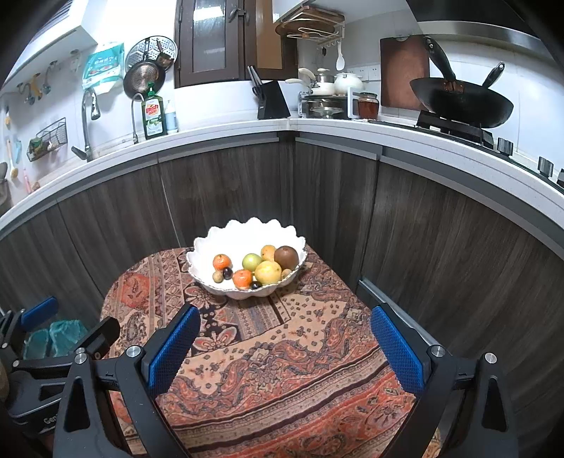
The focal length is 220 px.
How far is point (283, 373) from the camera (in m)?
0.309
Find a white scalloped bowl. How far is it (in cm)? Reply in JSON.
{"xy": [238, 239], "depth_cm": 59.8}
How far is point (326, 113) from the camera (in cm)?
90.4
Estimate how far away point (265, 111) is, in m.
1.002
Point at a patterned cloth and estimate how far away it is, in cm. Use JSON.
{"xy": [288, 372], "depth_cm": 31.0}
